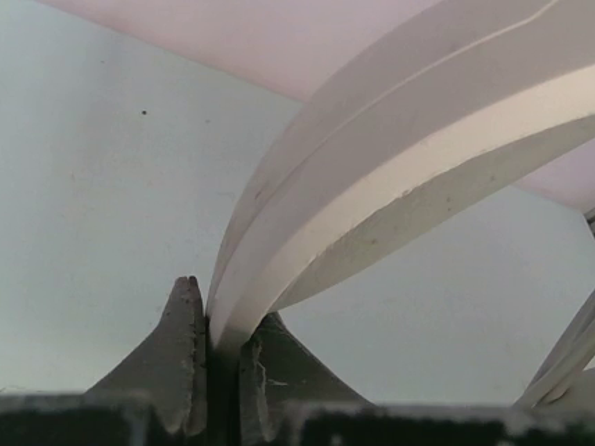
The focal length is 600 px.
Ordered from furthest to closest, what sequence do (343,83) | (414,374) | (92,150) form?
(414,374) → (92,150) → (343,83)

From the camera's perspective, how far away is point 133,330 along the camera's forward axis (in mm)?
428

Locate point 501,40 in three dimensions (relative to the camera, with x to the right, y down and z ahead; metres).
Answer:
(0.028, -0.026, 0.086)

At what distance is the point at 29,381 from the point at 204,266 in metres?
0.172

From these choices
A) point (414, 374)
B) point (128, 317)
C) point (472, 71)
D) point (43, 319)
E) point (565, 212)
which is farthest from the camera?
point (565, 212)

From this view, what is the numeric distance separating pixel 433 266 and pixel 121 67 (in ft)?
1.272

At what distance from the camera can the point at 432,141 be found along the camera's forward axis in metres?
0.080

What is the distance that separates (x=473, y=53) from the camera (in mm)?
87

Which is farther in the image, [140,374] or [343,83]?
[343,83]

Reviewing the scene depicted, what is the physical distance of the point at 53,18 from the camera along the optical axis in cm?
57.0

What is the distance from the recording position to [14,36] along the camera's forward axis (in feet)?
1.731

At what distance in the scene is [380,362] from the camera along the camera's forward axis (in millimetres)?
541

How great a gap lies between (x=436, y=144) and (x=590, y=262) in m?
0.855

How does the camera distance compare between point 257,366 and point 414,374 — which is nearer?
point 257,366

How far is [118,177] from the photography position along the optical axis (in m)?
0.501

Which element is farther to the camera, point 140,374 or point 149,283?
point 149,283

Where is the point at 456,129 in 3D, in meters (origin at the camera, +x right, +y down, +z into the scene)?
(0.020, -0.012, 0.079)

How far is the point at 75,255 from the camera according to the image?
436 millimetres

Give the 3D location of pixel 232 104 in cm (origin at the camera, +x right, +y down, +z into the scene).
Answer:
(-7.1, -12.8, 63.8)

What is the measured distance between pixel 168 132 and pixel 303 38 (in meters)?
0.189

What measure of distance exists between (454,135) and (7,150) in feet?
1.497

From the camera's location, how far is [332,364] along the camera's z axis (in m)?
0.511

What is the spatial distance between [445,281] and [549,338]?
14.6cm
